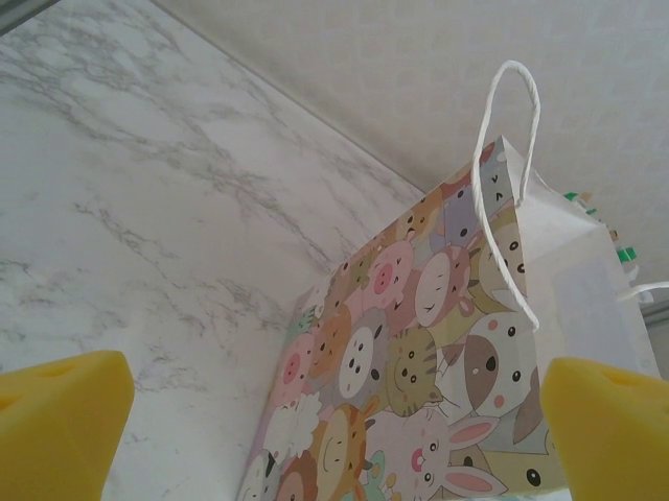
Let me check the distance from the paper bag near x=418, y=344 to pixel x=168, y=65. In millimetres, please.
462

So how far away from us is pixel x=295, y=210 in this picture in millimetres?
506

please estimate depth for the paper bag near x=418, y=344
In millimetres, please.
229

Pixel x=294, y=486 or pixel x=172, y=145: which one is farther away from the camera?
pixel x=172, y=145

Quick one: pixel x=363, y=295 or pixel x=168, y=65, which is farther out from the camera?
pixel x=168, y=65

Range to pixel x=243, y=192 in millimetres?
471

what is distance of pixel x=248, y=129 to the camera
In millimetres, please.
524

